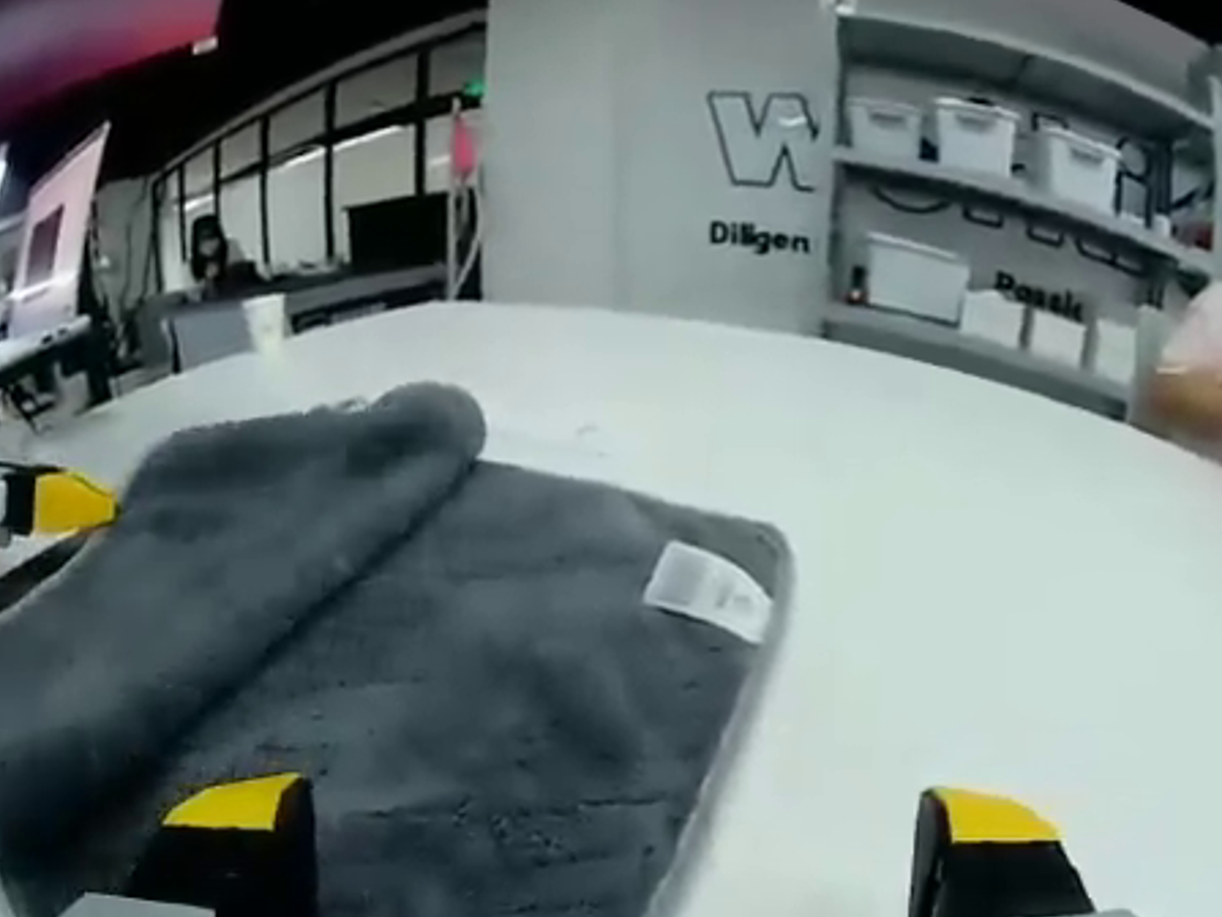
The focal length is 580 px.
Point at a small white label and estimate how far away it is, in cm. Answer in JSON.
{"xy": [694, 585], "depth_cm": 23.2}
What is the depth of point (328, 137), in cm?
340.5
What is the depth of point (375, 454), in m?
0.274
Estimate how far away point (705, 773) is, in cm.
15.8
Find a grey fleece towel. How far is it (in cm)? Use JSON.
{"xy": [385, 615], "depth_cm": 21.7}
